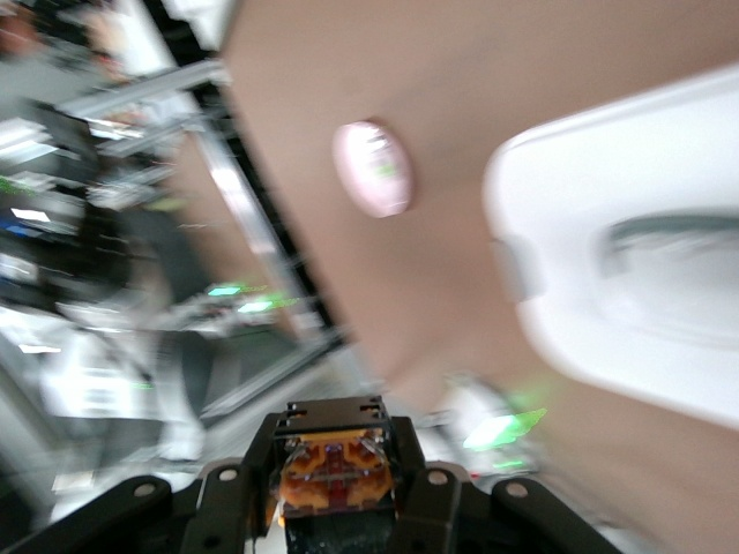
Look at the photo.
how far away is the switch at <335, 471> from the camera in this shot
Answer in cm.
12.7 cm
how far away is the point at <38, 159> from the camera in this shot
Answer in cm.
35.7 cm
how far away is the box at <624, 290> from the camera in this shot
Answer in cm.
34.3 cm
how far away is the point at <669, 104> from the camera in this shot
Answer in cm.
25.3 cm
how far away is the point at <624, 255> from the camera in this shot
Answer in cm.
32.8 cm
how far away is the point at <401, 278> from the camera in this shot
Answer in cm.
103.1 cm
